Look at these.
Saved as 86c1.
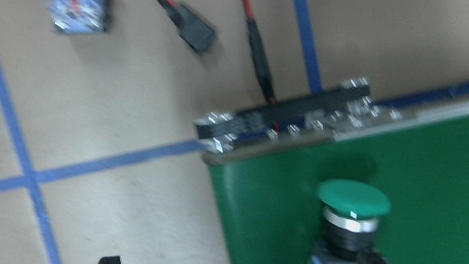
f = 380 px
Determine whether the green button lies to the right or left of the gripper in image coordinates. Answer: Right
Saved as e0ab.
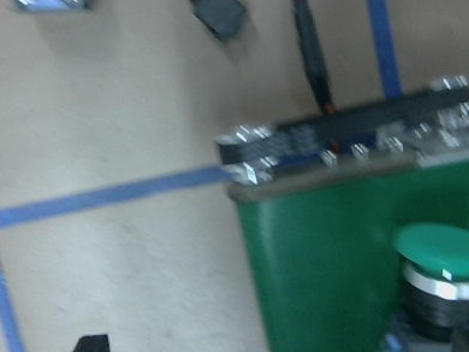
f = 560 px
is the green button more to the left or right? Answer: Right
